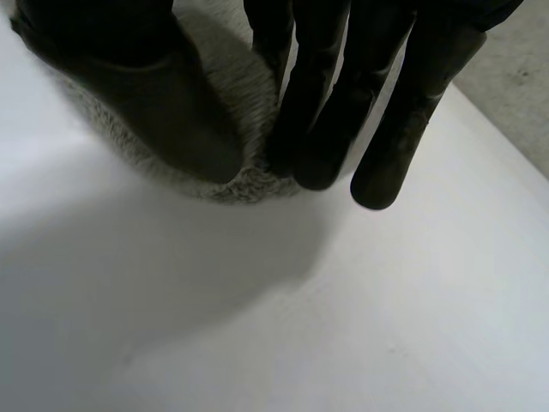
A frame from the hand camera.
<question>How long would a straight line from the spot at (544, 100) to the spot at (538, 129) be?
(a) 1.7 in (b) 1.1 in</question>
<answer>a</answer>
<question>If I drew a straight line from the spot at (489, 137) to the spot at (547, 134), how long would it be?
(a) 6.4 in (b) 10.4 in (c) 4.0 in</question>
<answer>c</answer>
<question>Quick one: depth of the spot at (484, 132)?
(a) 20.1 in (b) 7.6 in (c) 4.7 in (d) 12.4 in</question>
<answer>a</answer>
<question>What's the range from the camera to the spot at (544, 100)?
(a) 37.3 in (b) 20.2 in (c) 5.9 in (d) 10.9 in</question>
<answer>b</answer>
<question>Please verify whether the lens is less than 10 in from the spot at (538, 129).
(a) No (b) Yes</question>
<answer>a</answer>
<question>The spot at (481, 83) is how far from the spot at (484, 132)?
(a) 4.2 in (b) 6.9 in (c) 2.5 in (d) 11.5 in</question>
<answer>a</answer>
